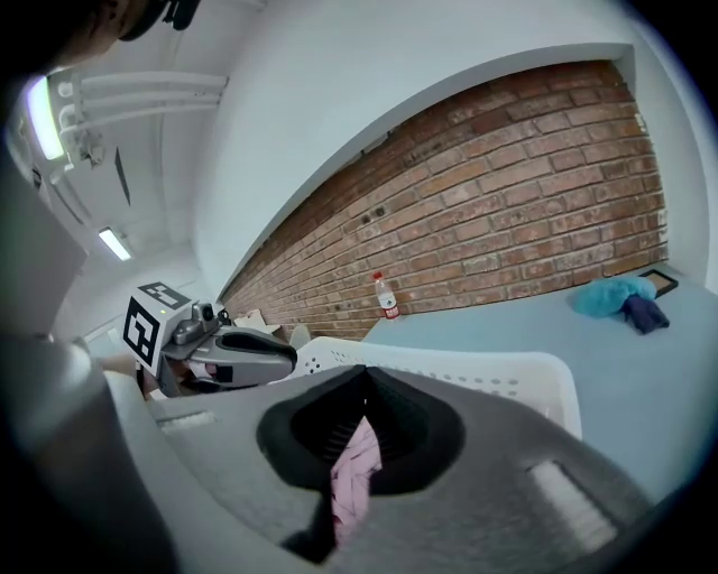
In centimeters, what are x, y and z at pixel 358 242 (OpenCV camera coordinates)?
(-1.3, -17.6, 72.7)

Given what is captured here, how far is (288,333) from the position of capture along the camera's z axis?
1.532 meters

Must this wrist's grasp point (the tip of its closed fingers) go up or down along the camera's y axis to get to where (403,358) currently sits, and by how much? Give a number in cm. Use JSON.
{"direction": "down", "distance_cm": 4.1}

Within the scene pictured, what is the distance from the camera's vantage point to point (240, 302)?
7.181 feet

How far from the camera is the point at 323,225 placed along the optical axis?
0.796m

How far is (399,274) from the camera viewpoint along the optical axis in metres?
0.674

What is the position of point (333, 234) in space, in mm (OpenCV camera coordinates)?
(-132, -229, 784)

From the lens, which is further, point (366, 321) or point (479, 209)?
point (366, 321)

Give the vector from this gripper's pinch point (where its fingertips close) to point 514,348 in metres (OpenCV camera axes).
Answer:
(0.373, 0.103, 0.204)

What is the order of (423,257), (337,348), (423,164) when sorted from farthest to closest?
1. (423,257)
2. (423,164)
3. (337,348)

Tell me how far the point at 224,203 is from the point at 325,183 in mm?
1039

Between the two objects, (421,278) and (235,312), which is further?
(235,312)

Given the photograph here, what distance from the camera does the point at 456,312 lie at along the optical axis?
1.895 feet

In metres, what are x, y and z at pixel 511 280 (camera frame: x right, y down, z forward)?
(0.491, -0.007, 0.453)

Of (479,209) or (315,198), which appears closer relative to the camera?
(479,209)

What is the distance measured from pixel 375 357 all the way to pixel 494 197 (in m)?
0.548

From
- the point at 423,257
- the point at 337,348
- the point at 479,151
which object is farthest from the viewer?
the point at 423,257

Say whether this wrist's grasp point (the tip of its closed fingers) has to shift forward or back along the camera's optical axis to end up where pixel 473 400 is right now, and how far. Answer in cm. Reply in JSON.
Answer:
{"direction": "back", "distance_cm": 5.3}

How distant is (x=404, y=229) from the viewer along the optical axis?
59.6 cm

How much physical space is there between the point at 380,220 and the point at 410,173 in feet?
0.662

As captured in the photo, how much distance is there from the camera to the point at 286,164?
1.955ft

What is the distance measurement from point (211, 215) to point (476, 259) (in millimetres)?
2261

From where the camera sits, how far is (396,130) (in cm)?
46.1

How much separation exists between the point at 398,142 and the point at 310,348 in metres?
0.669

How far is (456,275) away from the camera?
55.4cm

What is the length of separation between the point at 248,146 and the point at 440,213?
105.3cm

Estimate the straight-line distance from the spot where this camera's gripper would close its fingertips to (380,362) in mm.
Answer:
136
